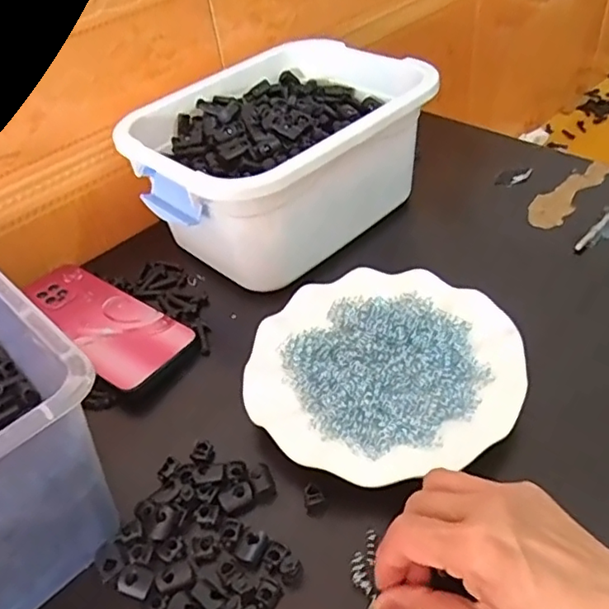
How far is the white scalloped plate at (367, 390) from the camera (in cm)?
41.5
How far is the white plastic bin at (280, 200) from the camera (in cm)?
54.2
